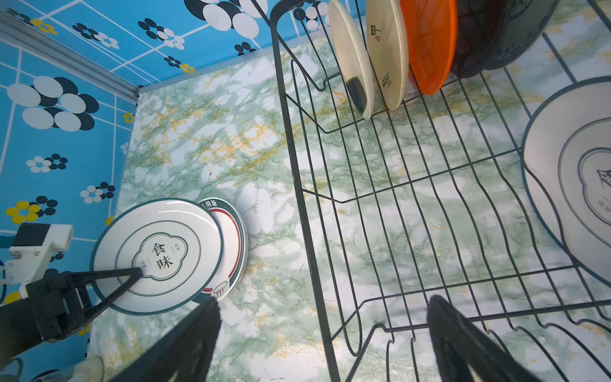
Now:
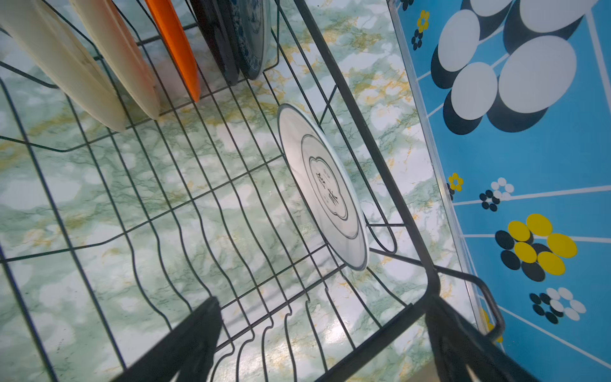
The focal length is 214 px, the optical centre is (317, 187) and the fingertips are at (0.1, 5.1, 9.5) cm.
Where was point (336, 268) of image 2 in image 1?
[590, 301]
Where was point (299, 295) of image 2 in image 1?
[524, 314]
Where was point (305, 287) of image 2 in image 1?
[534, 307]
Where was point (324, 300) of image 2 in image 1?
[554, 336]
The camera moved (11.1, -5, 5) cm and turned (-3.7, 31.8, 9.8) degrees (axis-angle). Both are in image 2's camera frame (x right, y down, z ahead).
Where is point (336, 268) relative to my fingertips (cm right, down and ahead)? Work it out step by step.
In image 1: (590, 301)
Lens distortion: small
Corrected for the turn = (590, 301) rotated by (3.7, -31.8, -9.8) degrees = (401, 225)
Shift in x = 401 − 336 = 65 px
Pixels from centre = 401 − 317 = 84 px
Depth = (focal length × move right − pixels from centre × move ahead) ÷ shift = (214 × 11.1 − 84 × 5) ÷ 65 = (2375.4 − 420) ÷ 65 = 1955.4 ÷ 65 = 30.1 cm
Right of the camera ≈ 2.8 cm
Down from the camera ≈ 10.7 cm
From the fingertips = (right, down, depth) − fingertips = (2.8, 10.7, 30.1) − (0.1, 5.1, 9.5) = (2.7, 5.6, 20.6) cm
Would closing now pinch that exact spot? no
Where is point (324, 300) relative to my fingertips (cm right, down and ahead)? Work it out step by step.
In image 1: (554, 336)
Lens distortion: small
Corrected for the turn = (554, 336) rotated by (3.7, -31.8, -9.8) degrees = (388, 254)
Shift in x = 388 − 324 = 64 px
Pixels from centre = 388 − 317 = 71 px
Depth = (focal length × move right − pixels from centre × move ahead) ÷ shift = (214 × 11.1 − 71 × 5) ÷ 64 = (2375.4 − 355) ÷ 64 = 2020.4 ÷ 64 = 31.6 cm
Right of the camera ≈ 1.1 cm
Down from the camera ≈ 15.6 cm
From the fingertips = (right, down, depth) − fingertips = (1.1, 15.6, 31.6) − (0.1, 5.1, 9.5) = (1.0, 10.5, 22.1) cm
Would closing now pinch that exact spot? no
